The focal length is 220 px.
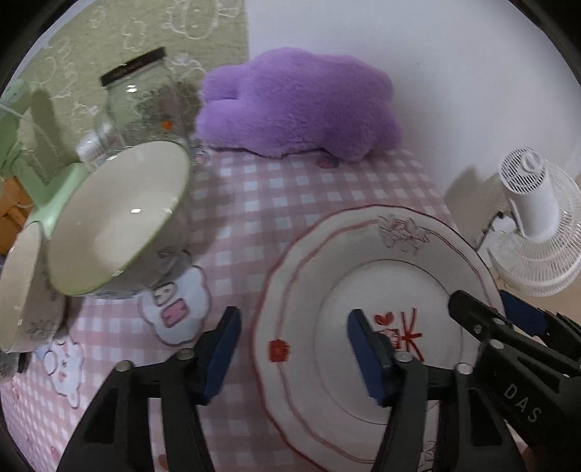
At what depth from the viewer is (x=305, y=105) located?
0.172 m

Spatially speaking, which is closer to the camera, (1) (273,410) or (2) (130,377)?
(2) (130,377)

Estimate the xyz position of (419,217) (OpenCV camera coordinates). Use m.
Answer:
(0.091, -0.026, 0.142)

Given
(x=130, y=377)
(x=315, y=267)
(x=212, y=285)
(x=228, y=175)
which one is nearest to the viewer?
(x=130, y=377)

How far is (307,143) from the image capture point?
0.202 m

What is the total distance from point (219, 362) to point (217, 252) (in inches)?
3.84

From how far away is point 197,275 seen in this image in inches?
5.98

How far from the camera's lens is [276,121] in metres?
0.181

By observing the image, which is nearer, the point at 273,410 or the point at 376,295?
the point at 273,410

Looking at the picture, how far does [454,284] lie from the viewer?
5.27 inches

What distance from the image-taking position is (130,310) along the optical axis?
0.135 meters

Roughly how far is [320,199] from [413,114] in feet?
0.814

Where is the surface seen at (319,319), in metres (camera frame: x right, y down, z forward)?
(0.016, 0.039, 0.129)

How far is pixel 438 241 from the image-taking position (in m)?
0.138

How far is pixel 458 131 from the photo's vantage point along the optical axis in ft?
0.904

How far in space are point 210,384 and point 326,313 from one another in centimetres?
8.3

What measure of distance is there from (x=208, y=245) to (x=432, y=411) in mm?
202

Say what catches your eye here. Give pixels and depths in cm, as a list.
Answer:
- checked tablecloth (291, 189): 19.4 cm
